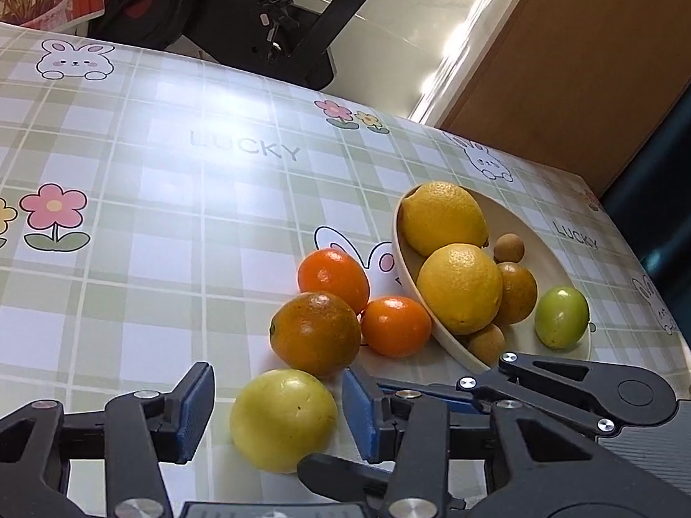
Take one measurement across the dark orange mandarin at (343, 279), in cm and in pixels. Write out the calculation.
Physical span: about 4.0 cm
Endpoints: (301, 263), (369, 289)
Span in pixels = sqrt((369 - 301)^2 + (289 - 263)^2) = 73 px
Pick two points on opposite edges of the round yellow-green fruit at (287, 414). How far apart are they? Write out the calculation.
Physical span: about 4.4 cm
Endpoints: (239, 451), (324, 387)
Span in pixels = sqrt((324 - 239)^2 + (451 - 387)^2) = 106 px
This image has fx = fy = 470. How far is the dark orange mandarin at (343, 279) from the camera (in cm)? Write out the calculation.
Distance = focal length * physical span / span in pixels = 470 * 4.0 / 73 = 25.8 cm
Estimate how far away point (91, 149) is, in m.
0.290
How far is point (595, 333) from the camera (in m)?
0.360
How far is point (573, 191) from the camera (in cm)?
57.3
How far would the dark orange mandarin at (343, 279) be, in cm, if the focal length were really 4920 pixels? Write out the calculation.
Distance = focal length * physical span / span in pixels = 4920 * 4.0 / 73 = 269.6 cm
